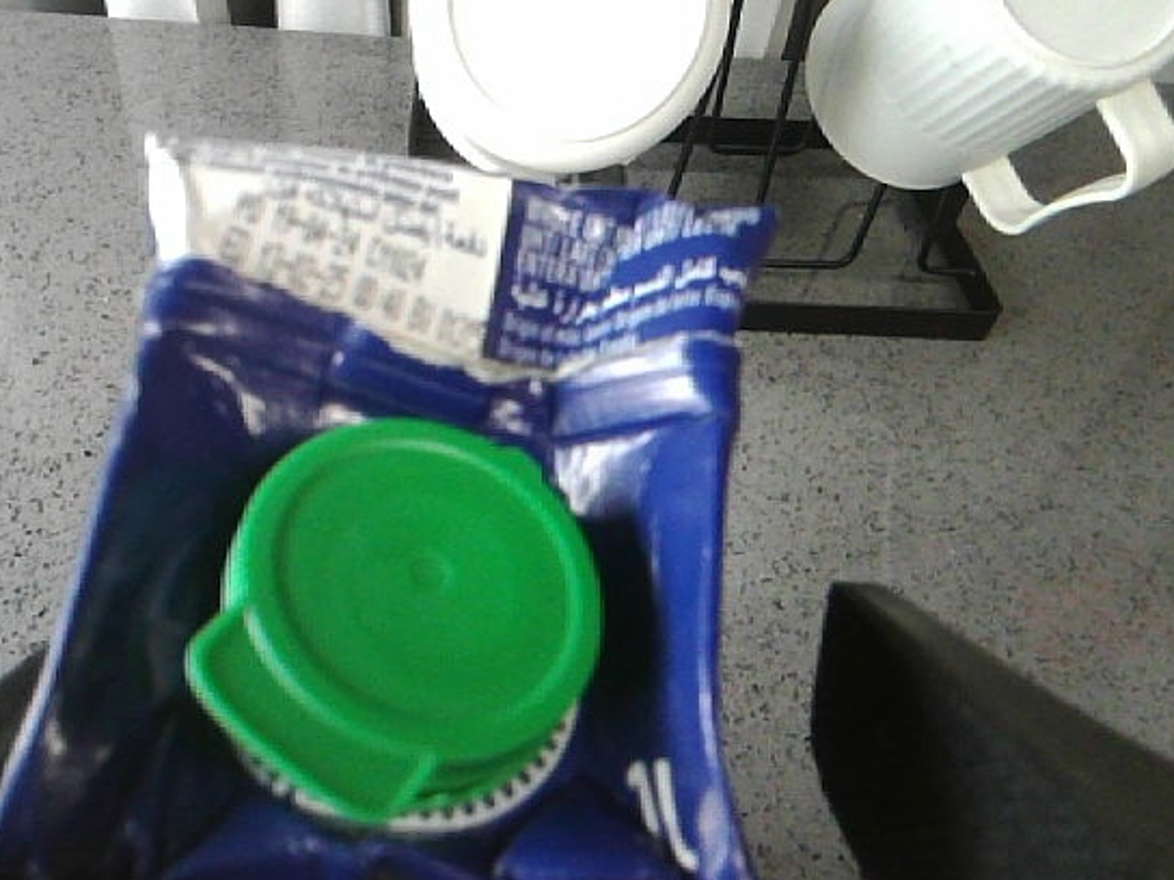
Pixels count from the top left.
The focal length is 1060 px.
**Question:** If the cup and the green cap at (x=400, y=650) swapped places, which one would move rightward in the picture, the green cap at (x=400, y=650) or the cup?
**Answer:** the green cap

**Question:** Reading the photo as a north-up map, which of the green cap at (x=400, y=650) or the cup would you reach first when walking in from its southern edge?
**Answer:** the green cap

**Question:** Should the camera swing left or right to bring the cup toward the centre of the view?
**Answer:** right

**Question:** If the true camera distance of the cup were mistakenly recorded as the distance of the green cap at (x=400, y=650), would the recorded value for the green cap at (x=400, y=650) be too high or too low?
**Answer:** too high

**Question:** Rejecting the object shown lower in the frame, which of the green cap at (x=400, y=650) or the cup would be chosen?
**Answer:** the cup

